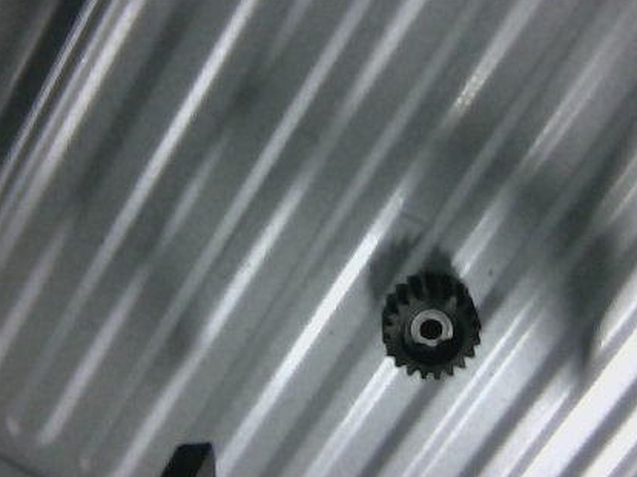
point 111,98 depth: 15.8 centimetres
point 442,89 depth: 14.8 centimetres
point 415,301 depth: 14.9 centimetres
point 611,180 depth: 14.9 centimetres
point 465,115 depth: 14.9 centimetres
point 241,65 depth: 15.2 centimetres
